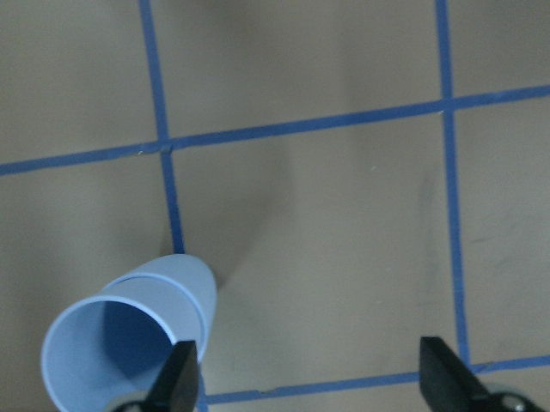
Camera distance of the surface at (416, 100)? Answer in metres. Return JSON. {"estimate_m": 0.337}
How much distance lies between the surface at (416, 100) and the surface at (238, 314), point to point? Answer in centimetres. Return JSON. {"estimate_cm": 24.3}
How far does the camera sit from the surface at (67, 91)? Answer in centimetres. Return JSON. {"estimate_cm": 34.3}
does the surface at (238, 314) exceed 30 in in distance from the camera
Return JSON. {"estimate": false}
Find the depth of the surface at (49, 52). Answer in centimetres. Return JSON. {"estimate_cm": 33.9}
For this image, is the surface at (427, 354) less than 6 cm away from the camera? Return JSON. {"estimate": false}
